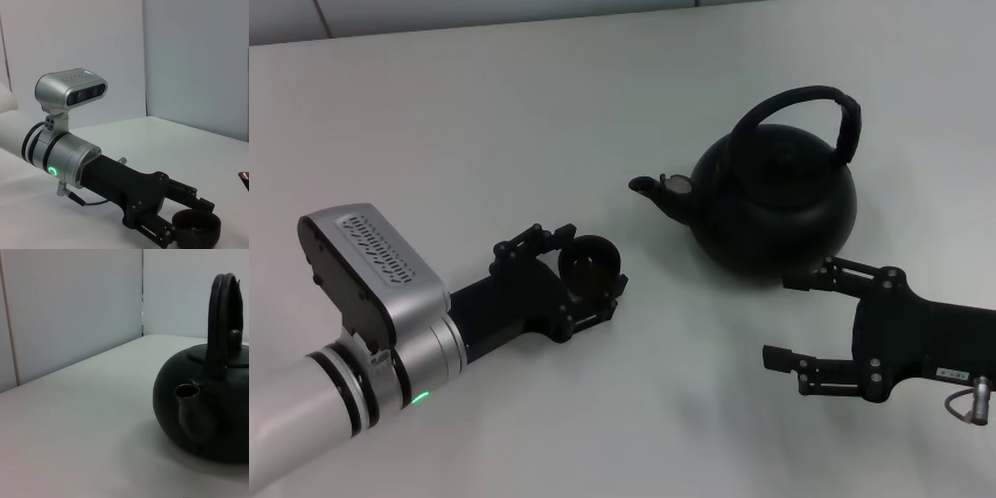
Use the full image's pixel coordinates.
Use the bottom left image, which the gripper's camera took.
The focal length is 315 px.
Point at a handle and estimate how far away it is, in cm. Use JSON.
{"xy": [220, 327], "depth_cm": 24.1}
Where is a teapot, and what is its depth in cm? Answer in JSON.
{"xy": [225, 415], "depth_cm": 24.1}
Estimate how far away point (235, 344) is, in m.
0.279
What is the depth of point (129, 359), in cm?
59.9
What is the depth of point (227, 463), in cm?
27.6
